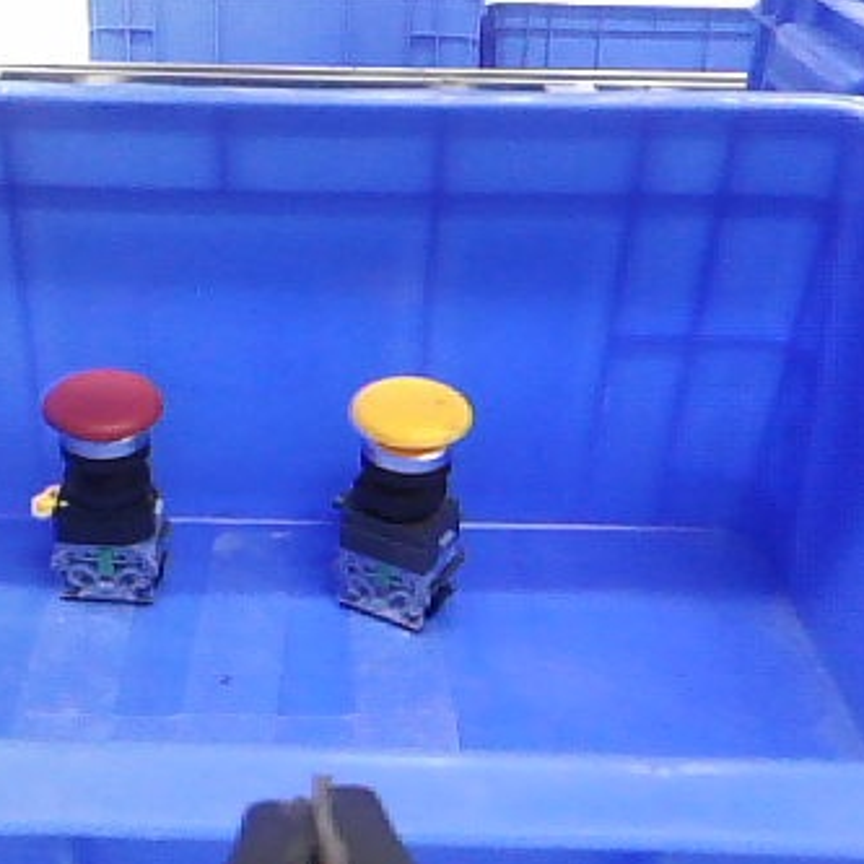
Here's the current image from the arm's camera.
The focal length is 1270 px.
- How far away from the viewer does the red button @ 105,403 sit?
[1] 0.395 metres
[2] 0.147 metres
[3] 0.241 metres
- 1
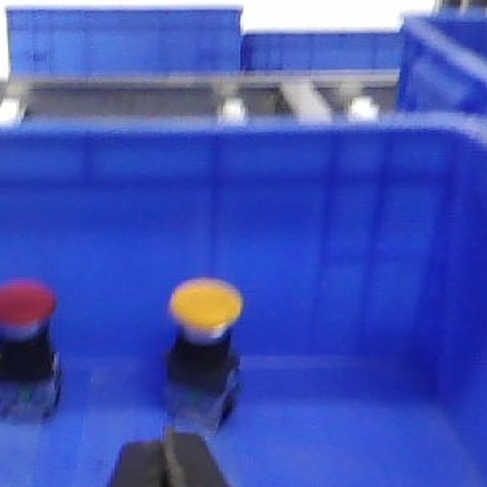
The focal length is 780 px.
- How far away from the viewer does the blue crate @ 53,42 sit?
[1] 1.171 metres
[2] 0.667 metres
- 1
